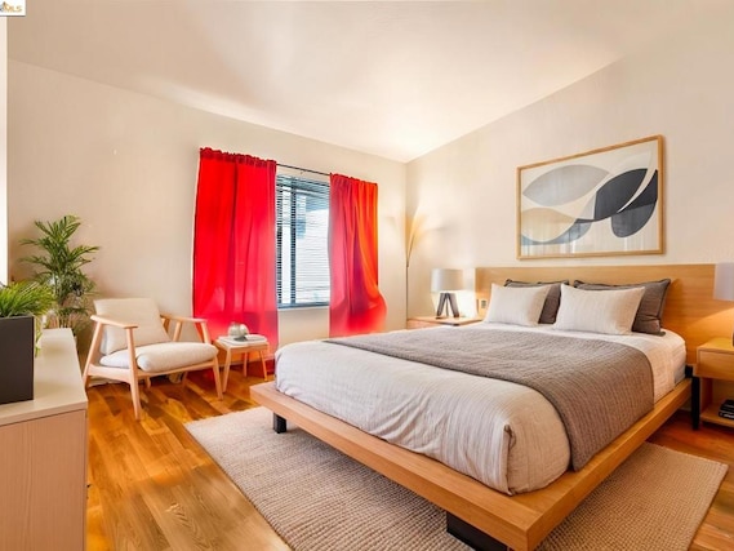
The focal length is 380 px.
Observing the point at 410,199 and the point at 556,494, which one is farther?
the point at 410,199

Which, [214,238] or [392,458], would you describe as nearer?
[392,458]

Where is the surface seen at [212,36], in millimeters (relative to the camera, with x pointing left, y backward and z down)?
(1085, -2648, -1671)

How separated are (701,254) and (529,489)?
103 inches

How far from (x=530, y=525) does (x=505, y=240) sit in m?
3.23

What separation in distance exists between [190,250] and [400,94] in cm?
246

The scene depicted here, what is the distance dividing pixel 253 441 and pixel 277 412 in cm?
24

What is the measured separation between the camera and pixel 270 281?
3931 millimetres

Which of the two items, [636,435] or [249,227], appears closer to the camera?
[636,435]

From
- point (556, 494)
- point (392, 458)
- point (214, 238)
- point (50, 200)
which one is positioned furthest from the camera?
point (214, 238)

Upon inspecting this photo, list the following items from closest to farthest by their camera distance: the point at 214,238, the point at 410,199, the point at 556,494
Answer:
the point at 556,494 → the point at 214,238 → the point at 410,199

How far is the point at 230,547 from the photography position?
1.41 metres

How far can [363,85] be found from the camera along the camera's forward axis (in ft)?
10.9

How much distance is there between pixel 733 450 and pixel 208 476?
9.62 ft

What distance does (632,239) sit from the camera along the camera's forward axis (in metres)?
3.14

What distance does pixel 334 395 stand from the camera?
1.97 metres

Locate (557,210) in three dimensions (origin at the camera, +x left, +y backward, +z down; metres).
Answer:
(-1.81, -3.58, -0.61)

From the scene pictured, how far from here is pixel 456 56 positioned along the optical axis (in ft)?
9.76

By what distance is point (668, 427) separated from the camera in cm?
253

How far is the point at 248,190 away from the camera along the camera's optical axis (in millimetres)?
3787

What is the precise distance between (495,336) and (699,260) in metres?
1.65

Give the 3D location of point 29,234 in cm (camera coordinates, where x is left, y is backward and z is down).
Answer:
(255, -286, -31)

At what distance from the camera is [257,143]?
397cm
